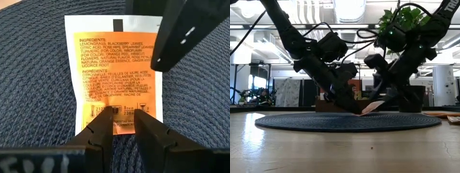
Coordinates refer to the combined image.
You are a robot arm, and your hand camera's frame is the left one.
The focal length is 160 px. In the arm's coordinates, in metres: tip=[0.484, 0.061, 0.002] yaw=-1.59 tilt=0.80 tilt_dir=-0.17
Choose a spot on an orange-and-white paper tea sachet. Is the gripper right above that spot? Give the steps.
Orange-and-white paper tea sachet: pixel (116, 79)
Spot straight below the gripper: (124, 114)
Gap right in the image ≈ -0.008 m
Gap up in the image ≈ 0.021 m
Image right, in the arm's axes = (cos(yaw), sin(yaw)) = (cos(-1.59), sin(-1.59)) = (-0.019, -1.000)
Image up, in the arm's axes = (-sin(yaw), cos(yaw)) = (1.000, -0.019)
Move = gap right * image right + gap up * image up = -0.008 * (-0.019, -1.000) + 0.021 * (1.000, -0.019) = (0.021, 0.008) m
Goal = tip + move = (0.484, 0.061) + (0.021, 0.008) = (0.505, 0.069) m
Length of the move = sqrt(0.021^2 + 0.008^2) = 0.022 m
Lined up (within 0.02 m)? 0.022 >= 0.02, so no
